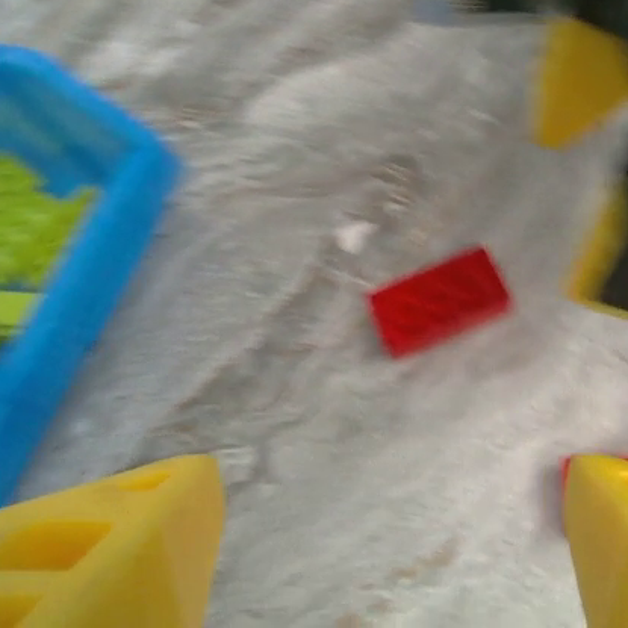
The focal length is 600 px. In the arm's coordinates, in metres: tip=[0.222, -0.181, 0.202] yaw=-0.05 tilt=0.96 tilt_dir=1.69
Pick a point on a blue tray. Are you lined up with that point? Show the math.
Blue tray: at (90, 279)
Where the gripper would land, going straight down: (491, 549)
Offset right in the image ≈ -0.189 m
Offset up in the image ≈ 0.123 m
Image right, in the arm's axes = (cos(yaw), sin(yaw)) = (cos(-0.05), sin(-0.05)) = (0.999, -0.050)
Image up, in the arm's axes = (-sin(yaw), cos(yaw)) = (0.050, 0.999)
Move = offset right × image right + offset up × image up = -0.189 × (0.999, -0.050) + 0.123 × (0.050, 0.999) = (-0.183, 0.132) m
Goal = tip + move = (0.222, -0.181) + (-0.183, 0.132) = (0.039, -0.049) m
Distance to move = √((-0.183)² + 0.132²) = 0.226 m
Lined up (within 0.02 m)? 0.226 ≥ 0.02, so no
